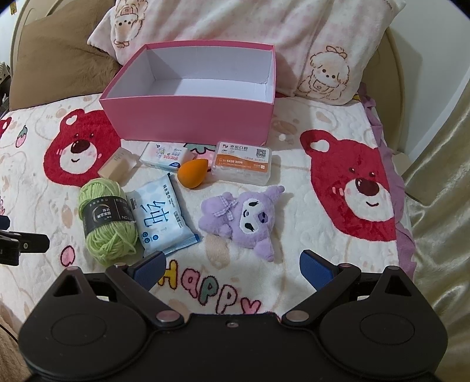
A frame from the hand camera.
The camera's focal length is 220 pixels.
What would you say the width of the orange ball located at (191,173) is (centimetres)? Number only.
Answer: 5
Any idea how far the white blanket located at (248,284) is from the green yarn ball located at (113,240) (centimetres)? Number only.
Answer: 18
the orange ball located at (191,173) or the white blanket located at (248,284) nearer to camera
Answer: white blanket
